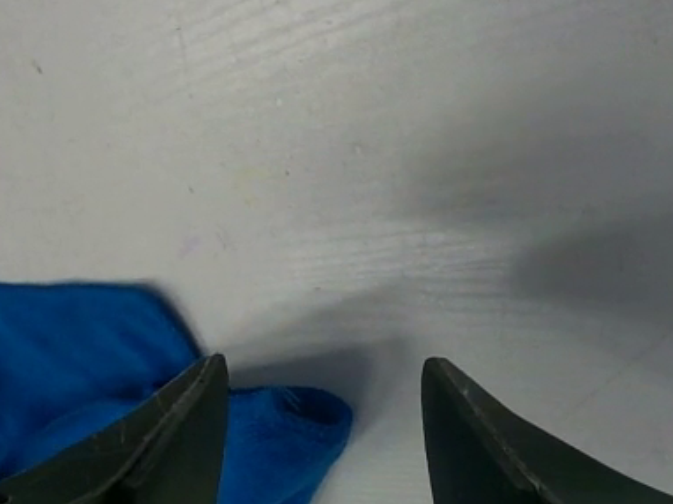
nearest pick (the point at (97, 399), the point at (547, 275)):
the point at (547, 275)
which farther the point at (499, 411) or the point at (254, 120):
the point at (254, 120)
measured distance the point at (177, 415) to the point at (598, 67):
0.102 meters
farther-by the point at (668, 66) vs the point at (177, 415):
0.024 meters
